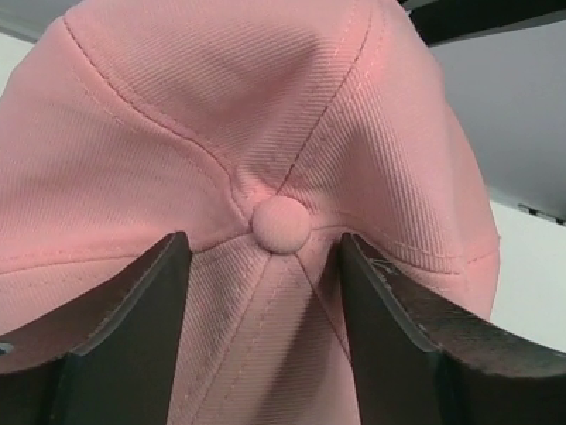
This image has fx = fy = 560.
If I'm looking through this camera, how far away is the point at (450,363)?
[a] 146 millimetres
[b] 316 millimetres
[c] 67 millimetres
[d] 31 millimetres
c
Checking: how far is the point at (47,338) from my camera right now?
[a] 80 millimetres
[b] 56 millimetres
a
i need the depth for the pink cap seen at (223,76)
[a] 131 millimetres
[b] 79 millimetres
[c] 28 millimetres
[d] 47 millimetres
a
